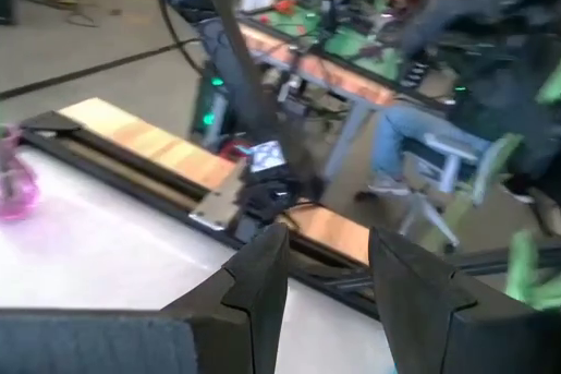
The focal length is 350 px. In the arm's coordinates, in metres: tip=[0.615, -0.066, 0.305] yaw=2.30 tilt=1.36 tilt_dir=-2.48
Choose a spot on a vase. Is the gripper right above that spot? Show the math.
Vase: pixel (4, 190)
Where the gripper would land: below the image
Offset right in the image: about -0.277 m
Offset up in the image: about 0.239 m
Image right, in the arm's axes = (cos(yaw), sin(yaw)) = (cos(2.30), sin(2.30)) = (-0.666, 0.746)
Image up, in the arm's axes = (-sin(yaw), cos(yaw)) = (-0.746, -0.666)
Move = offset right * image right + offset up * image up = -0.277 * (-0.666, 0.746) + 0.239 * (-0.746, -0.666) = (0.006, -0.366) m
Target = tip + move = (0.615, -0.066) + (0.006, -0.366) = (0.621, -0.432) m
Distance to move = sqrt(0.006^2 + (-0.366)^2) = 0.366 m
Lined up (within 0.02 m)? 0.366 >= 0.02, so no
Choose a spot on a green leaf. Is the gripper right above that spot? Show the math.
Green leaf: pixel (522, 249)
Where the gripper would land: below the image
Offset right in the image: about 0.175 m
Offset up in the image: about 0.106 m
Image right, in the arm's axes = (cos(yaw), sin(yaw)) = (cos(2.30), sin(2.30)) = (-0.666, 0.746)
Image up, in the arm's axes = (-sin(yaw), cos(yaw)) = (-0.746, -0.666)
Move = offset right * image right + offset up * image up = 0.175 * (-0.666, 0.746) + 0.106 * (-0.746, -0.666) = (-0.196, 0.060) m
Target = tip + move = (0.615, -0.066) + (-0.196, 0.060) = (0.419, -0.006) m
Distance to move = sqrt((-0.196)^2 + 0.060^2) = 0.205 m
Lined up (within 0.02 m)? 0.205 >= 0.02, so no
